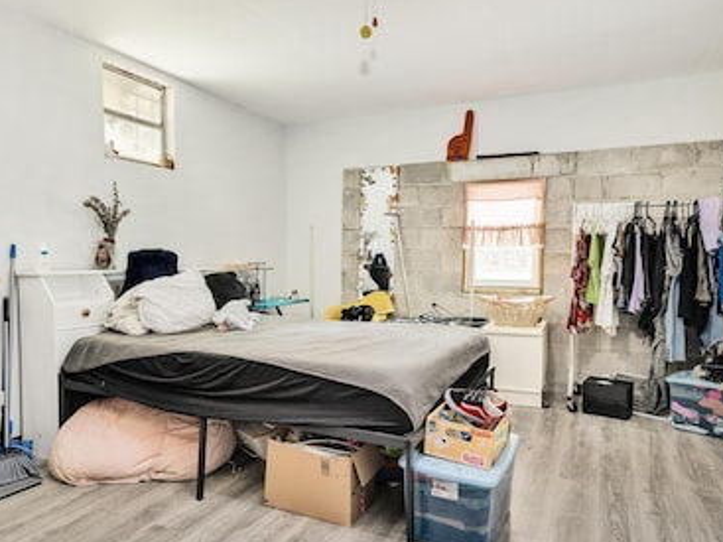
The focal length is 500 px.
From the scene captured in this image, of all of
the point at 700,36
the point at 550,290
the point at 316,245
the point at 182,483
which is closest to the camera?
the point at 182,483

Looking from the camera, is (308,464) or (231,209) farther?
(231,209)

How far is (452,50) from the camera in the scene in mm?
3684

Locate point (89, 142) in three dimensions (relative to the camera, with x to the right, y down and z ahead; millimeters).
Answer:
(-1939, -905, 3504)

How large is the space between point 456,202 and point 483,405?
301 cm

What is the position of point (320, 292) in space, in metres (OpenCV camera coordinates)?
(-0.49, 0.25, 5.68)

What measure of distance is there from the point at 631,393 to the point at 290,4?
150 inches

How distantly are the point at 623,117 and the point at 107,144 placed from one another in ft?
13.9

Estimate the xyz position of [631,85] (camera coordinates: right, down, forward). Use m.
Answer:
(2.29, -1.57, 4.44)

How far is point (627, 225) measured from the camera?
4.27m

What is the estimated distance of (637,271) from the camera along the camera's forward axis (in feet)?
13.7

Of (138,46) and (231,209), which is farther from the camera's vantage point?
(231,209)

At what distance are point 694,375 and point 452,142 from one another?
284cm

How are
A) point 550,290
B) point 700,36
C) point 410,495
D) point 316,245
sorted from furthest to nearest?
point 316,245 → point 550,290 → point 700,36 → point 410,495

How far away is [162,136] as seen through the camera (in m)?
4.25

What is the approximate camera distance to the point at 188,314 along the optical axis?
324 centimetres

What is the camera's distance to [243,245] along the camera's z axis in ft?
16.8

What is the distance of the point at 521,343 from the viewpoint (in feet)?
14.4

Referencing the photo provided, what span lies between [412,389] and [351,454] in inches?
18.0

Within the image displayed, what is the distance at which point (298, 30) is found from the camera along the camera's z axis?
3.35m

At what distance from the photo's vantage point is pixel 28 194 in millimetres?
3120

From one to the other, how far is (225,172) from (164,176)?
0.79 metres

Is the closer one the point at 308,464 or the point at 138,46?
the point at 308,464
